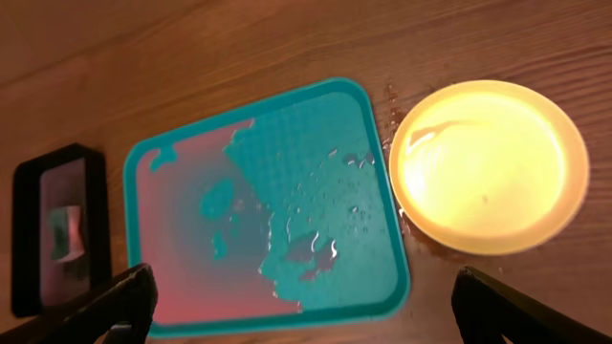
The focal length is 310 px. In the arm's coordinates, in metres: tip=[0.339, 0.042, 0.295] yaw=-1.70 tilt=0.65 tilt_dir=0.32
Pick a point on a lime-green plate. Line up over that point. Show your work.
Lime-green plate: pixel (488, 167)
Where the gripper would land: (382, 235)
Error right in the image ≈ 0.117 m
Error up in the image ≈ 0.076 m
Image right, in the arm's axes = (cos(yaw), sin(yaw)) = (cos(-1.70), sin(-1.70)) = (-0.129, -0.992)
Image up, in the arm's axes = (-sin(yaw), cos(yaw)) = (0.992, -0.129)
Move = error right × image right + error up × image up = 0.117 × (-0.129, -0.992) + 0.076 × (0.992, -0.129) = (0.060, -0.126) m
Goal = tip + move = (0.339, 0.042) + (0.060, -0.126) = (0.399, -0.084) m
Distance to move = √(0.060² + (-0.126)²) = 0.140 m
Lined up to begin with (within 0.02 m)? 0.140 ≥ 0.02, so no
